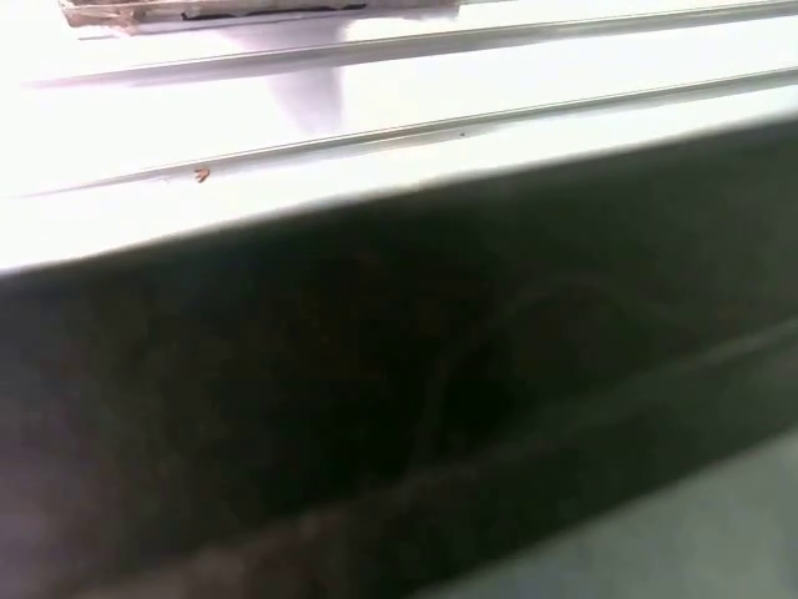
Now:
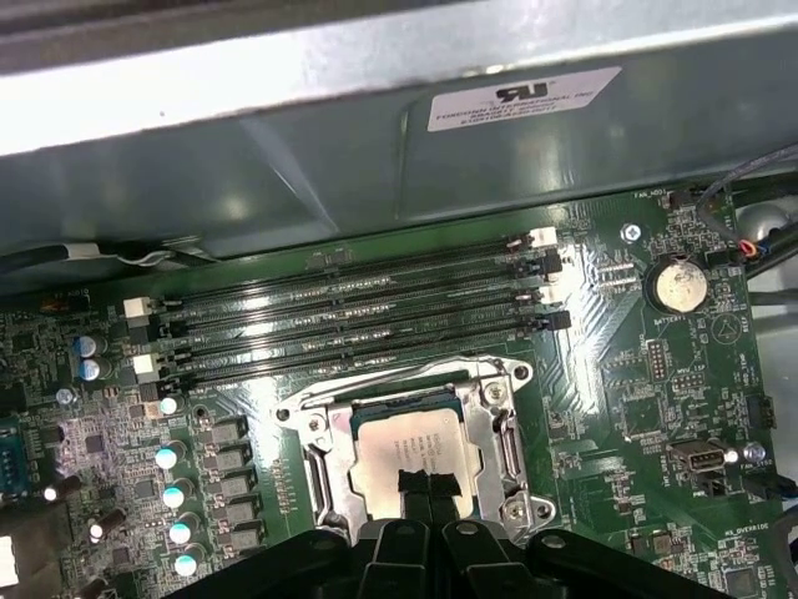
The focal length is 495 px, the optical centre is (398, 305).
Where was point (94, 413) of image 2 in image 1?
out of view
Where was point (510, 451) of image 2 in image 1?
out of view
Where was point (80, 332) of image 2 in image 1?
out of view
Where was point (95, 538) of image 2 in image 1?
out of view
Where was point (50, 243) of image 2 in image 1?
out of view
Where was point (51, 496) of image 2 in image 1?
out of view
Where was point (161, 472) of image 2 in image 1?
out of view
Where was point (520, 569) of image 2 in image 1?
on the gripper
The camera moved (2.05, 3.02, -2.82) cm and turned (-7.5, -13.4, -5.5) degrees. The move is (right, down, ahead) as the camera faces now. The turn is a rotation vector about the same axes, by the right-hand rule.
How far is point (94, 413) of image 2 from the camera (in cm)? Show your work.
Same point in image 1: out of view, so can't triangulate
Depth ≈ 19.4 cm
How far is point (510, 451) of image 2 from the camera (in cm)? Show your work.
Same point in image 1: out of view, so can't triangulate
Depth ≈ 19.0 cm
